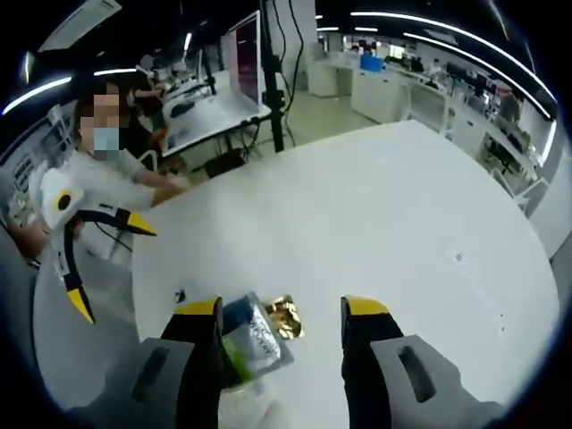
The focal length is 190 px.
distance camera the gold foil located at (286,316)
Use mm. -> The depth is 236 millimeters.
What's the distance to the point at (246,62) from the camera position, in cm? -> Around 33.8 centimeters.
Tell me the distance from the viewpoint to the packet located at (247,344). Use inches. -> Approximately 8.3 inches.
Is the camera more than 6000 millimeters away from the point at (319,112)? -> nope
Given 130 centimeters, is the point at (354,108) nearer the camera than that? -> nope
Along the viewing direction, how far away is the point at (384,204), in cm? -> About 35.2 centimeters from the camera.
